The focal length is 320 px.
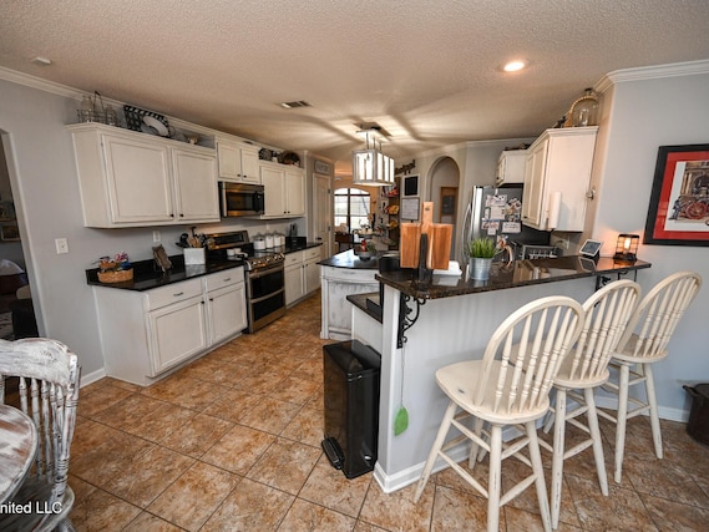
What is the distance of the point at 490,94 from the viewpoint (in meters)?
2.61

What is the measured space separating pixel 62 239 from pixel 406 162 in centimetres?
557

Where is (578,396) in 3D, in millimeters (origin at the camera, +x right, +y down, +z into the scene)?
(1313, 767, 1878)

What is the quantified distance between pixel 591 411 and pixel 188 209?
11.6 feet

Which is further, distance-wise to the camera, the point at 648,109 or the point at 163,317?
the point at 163,317

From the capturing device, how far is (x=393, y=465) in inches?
66.8

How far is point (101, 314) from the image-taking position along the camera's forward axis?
108 inches

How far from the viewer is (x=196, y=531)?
4.88ft

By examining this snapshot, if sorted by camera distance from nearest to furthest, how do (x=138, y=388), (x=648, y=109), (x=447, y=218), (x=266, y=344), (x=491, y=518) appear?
(x=491, y=518) < (x=648, y=109) < (x=138, y=388) < (x=266, y=344) < (x=447, y=218)

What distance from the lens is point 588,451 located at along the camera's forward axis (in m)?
2.00

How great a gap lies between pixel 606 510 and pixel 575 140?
2393 millimetres

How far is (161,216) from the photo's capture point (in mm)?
2912

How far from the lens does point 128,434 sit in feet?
6.92

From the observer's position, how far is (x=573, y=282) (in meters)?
2.14

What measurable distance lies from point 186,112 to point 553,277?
11.1ft

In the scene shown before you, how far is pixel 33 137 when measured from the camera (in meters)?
2.29

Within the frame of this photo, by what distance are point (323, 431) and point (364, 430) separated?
523mm

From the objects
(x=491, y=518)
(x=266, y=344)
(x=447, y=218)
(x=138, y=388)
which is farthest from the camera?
(x=447, y=218)

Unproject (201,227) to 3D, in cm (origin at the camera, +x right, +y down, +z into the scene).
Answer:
(-182, -46, 374)

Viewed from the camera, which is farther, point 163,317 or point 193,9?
point 163,317

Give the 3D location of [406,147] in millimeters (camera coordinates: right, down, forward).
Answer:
(858, -1953, 5256)

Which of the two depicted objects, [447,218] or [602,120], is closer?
[602,120]

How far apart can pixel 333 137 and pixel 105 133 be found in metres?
2.55
